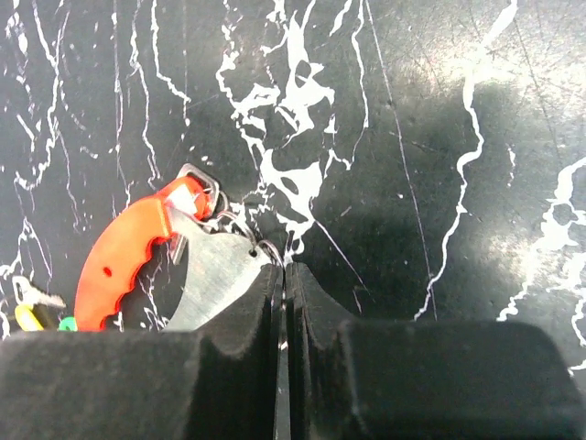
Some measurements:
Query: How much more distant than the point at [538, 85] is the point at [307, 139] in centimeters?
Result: 3.4 cm.
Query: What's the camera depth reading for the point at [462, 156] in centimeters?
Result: 11.9 cm.
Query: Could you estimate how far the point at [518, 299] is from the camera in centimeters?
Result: 12.3 cm.
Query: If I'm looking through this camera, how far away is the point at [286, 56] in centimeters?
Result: 13.5 cm.
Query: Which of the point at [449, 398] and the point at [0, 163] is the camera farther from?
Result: The point at [0, 163].
